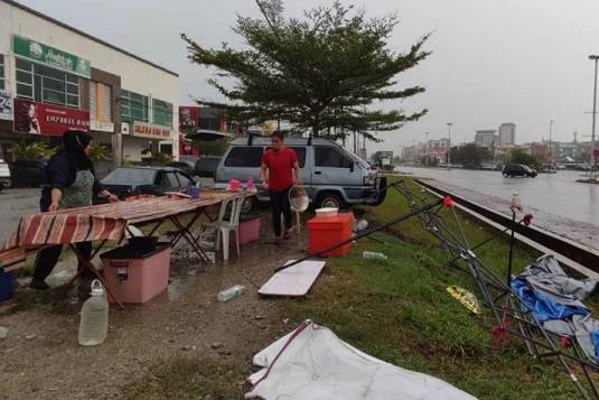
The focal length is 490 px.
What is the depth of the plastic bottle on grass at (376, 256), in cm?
703.7
